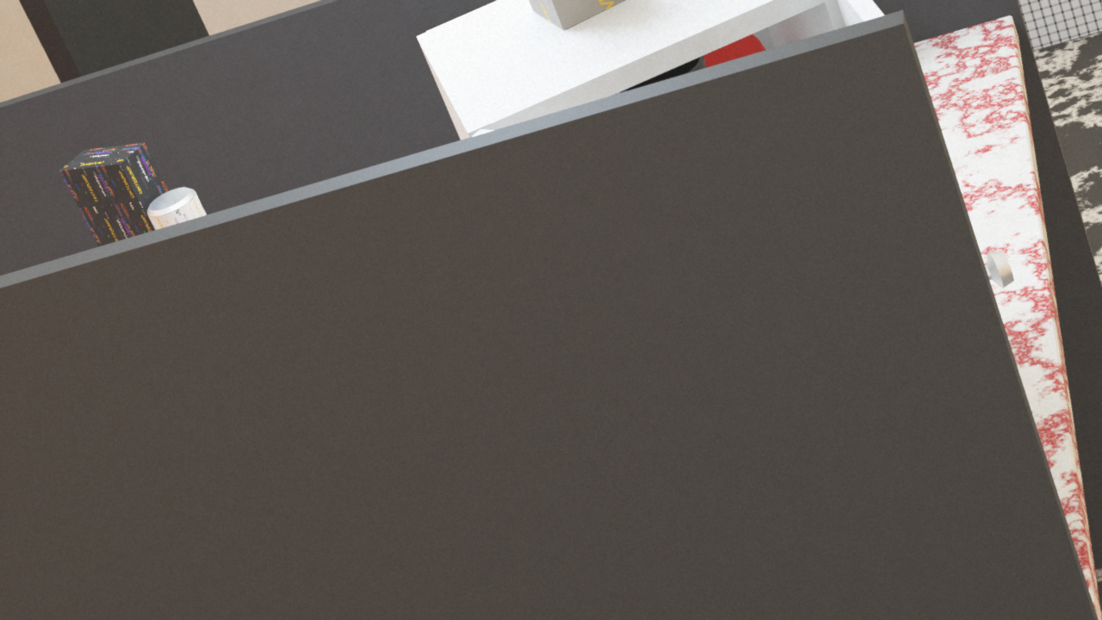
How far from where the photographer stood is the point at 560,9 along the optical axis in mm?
1720

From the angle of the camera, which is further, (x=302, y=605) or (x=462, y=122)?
(x=462, y=122)

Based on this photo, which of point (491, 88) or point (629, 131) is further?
point (491, 88)

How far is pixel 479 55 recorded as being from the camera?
1749 mm

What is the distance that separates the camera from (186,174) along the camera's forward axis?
2.762 meters

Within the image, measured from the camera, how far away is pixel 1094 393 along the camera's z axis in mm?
2762

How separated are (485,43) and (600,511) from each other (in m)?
0.458

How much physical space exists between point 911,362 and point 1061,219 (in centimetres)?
132.8

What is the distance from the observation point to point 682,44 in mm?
1624

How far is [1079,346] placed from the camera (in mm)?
2733

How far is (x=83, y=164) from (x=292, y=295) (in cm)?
98.9

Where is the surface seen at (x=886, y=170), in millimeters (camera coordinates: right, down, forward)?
(195, -81, 1323)

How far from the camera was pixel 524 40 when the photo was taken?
1.742 meters

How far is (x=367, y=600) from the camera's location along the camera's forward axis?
1.527 m

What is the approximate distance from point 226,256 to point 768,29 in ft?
2.148

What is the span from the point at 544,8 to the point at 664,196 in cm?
43.8

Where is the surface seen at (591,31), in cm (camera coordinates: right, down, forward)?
(3.1, -20.8, 170.5)

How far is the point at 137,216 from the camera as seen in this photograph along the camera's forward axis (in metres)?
2.332

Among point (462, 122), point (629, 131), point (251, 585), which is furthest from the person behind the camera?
point (462, 122)

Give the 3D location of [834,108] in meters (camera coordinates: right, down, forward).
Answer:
(0.163, -0.116, 1.308)

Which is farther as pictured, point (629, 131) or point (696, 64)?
point (696, 64)

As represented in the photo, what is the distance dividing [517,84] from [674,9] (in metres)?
0.130

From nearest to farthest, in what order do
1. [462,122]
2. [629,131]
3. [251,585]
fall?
1. [629,131]
2. [251,585]
3. [462,122]
